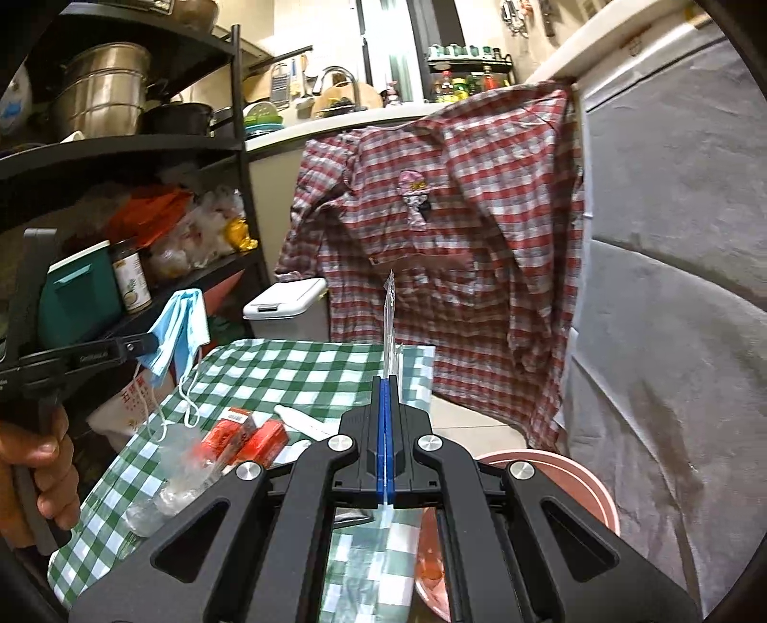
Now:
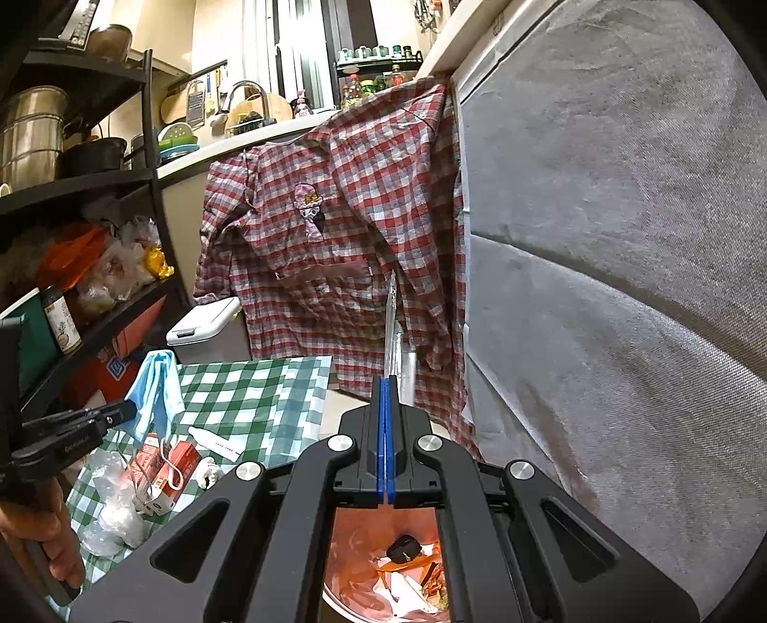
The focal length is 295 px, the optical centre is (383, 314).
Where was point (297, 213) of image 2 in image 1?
[400, 199]
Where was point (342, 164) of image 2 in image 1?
[459, 155]
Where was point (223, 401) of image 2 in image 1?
[314, 381]
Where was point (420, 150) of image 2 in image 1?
[545, 151]
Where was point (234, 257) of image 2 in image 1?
[325, 237]
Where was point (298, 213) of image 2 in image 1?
[401, 199]
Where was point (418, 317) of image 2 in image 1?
[523, 317]
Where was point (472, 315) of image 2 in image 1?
[584, 318]
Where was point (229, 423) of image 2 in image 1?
[324, 405]
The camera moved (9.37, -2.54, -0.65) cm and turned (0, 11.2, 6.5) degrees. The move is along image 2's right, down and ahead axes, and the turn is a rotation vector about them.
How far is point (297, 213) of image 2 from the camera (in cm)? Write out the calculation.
In image 1: (400, 199)
Lens distortion: too large to triangulate
Depth ≈ 70.6 cm
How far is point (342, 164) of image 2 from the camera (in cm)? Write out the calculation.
In image 1: (459, 155)
Lens distortion: too large to triangulate
Depth ≈ 53.7 cm
